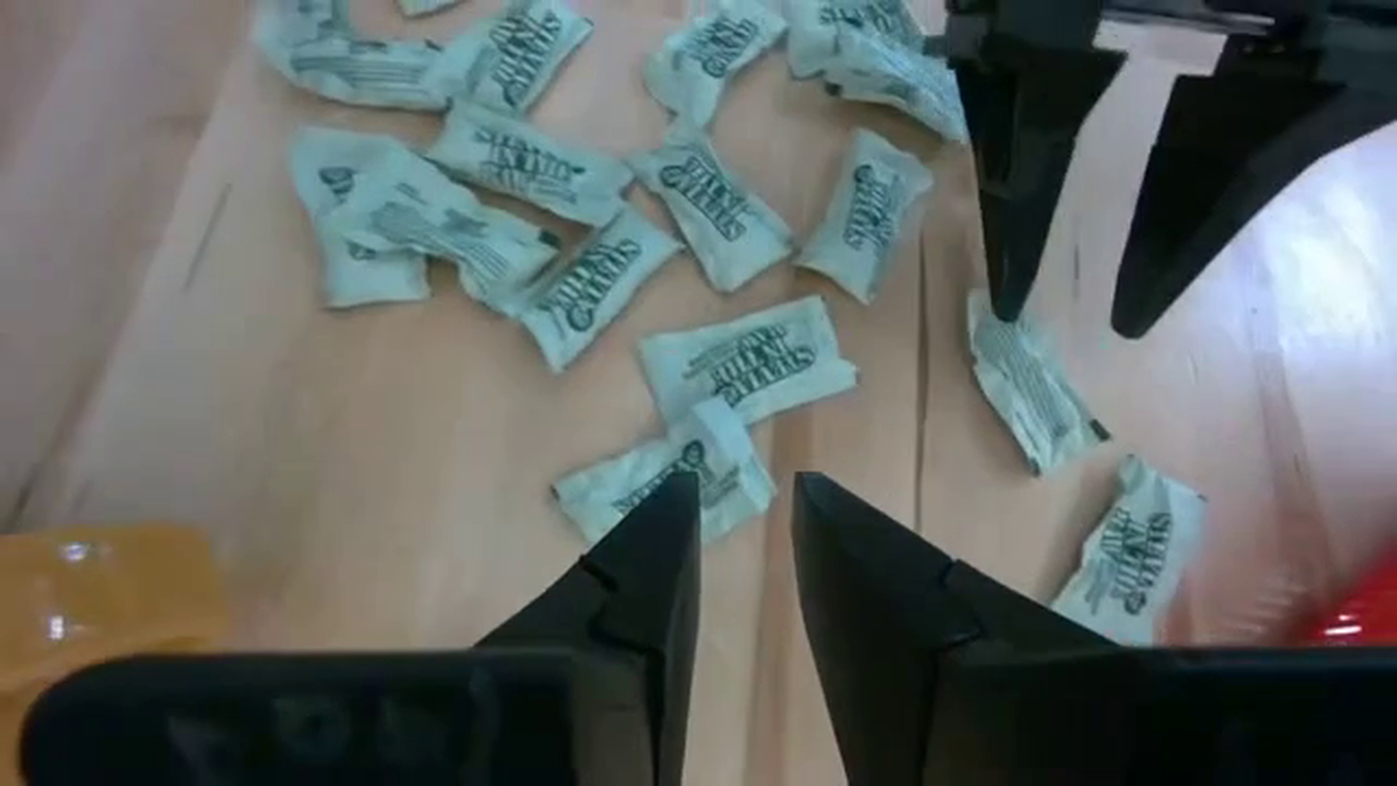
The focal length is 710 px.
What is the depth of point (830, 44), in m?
0.241
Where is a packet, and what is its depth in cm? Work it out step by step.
Location: (885, 177)
Edges: (831, 198), (897, 232)
Size in pixels = √((897 − 831)² + (232 − 198)²) = 74 px
Actual size ≈ 2.3 cm
Distance = focal length × actual size / size in pixels = 710 × 2.3 / 74 = 22.1 cm
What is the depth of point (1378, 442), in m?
0.235
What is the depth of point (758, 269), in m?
0.213
